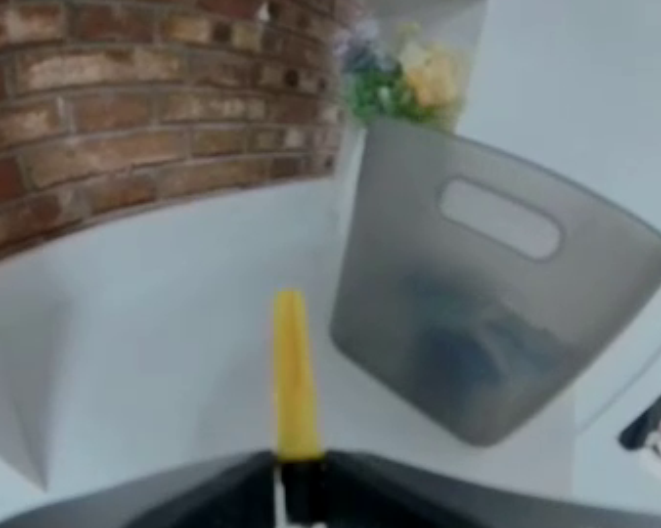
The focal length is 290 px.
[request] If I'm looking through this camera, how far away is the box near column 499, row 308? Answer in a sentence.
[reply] I'd say 7.5 in.
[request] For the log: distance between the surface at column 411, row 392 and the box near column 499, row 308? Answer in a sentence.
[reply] They're about 4.9 in apart.
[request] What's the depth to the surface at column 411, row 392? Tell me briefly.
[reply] Somewhere near 10.4 in.
